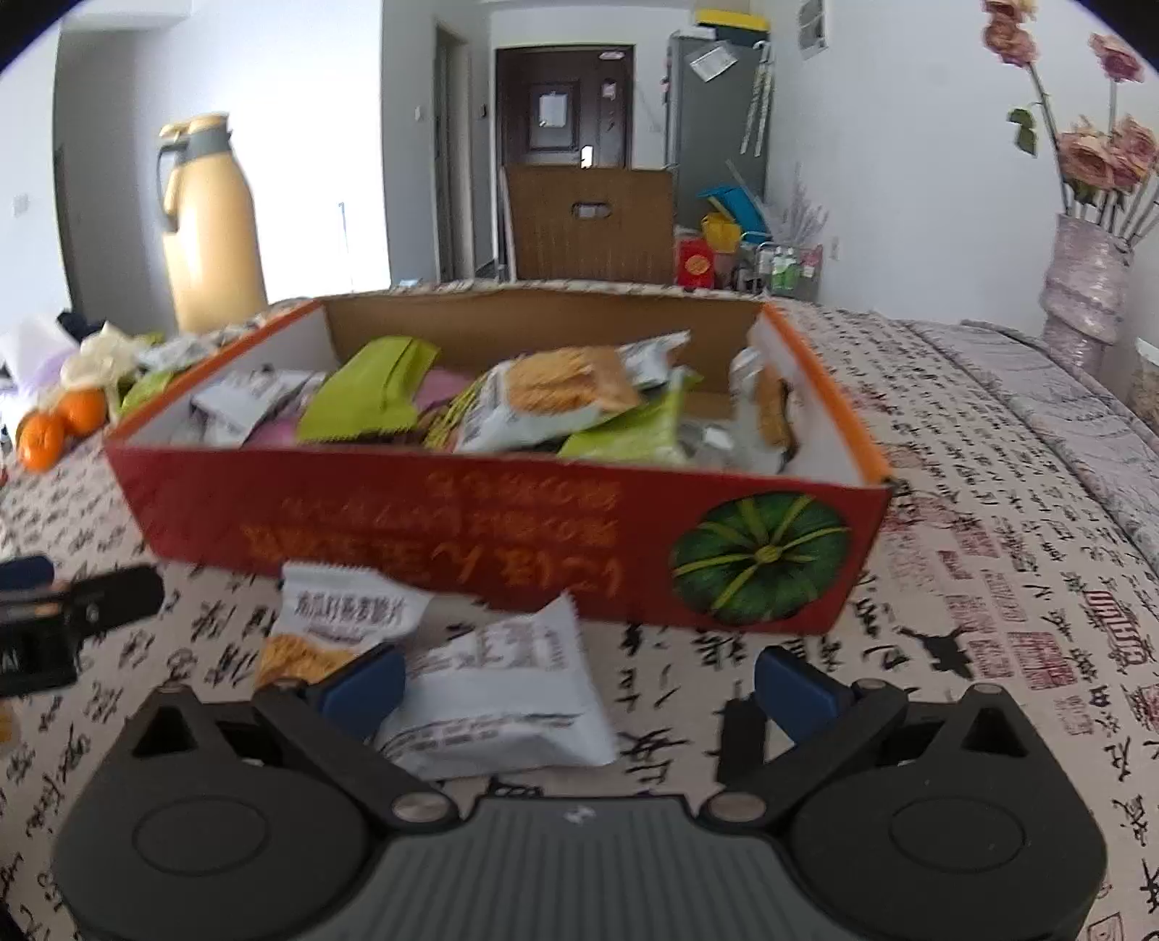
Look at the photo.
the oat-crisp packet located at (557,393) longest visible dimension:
7.2 cm
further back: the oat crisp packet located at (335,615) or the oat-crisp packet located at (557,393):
the oat-crisp packet
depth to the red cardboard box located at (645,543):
16.9 cm
